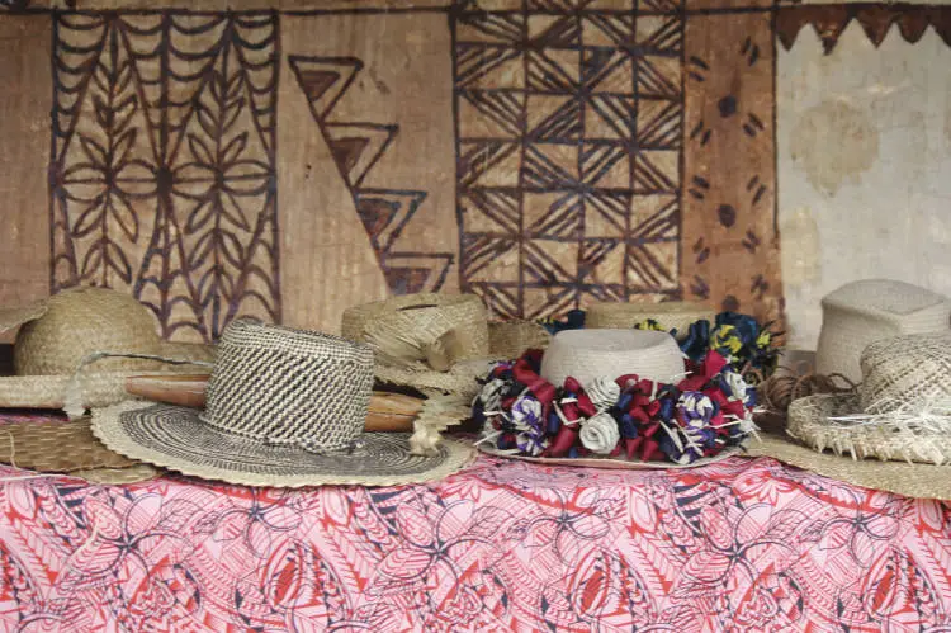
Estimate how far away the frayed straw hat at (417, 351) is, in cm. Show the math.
Endpoints: (340, 332), (489, 333)
Real size: about 31.5 cm
Size in the image = sqrt((489 - 340)^2 + (333 - 332)^2) = 149 px
Focal length: about 990 px
Distance = focal length * real size / size in the image = 990 * 31.5 / 149 = 209.3 cm
